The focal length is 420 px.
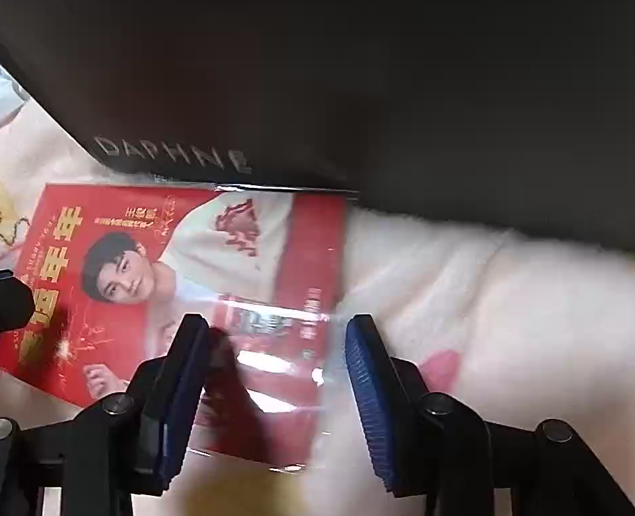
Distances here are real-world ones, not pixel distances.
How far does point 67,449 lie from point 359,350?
0.073m

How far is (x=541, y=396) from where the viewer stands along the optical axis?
10.8cm

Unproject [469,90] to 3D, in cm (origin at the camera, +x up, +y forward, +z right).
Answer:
(3.2, 7.3, 3.0)

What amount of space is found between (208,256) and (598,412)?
0.143 m

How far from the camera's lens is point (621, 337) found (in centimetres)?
11.0

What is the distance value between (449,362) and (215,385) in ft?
0.238

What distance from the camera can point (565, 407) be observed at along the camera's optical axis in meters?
0.105

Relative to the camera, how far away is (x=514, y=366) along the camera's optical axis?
114 millimetres

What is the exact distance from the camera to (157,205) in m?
0.153

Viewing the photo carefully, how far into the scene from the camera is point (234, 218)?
14.7cm

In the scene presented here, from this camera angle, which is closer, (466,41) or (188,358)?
(466,41)

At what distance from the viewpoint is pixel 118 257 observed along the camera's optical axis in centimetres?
14.8

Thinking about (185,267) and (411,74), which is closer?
(411,74)

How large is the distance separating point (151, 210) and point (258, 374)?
0.254 ft

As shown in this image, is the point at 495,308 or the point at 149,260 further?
the point at 149,260

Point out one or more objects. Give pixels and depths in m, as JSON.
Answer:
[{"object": "black box", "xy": [417, 60], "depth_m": 0.069}, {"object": "red booklet", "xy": [182, 289], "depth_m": 0.140}]

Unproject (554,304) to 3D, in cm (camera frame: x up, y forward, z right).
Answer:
(-1.7, 12.0, 7.8)

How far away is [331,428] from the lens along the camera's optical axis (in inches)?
4.53
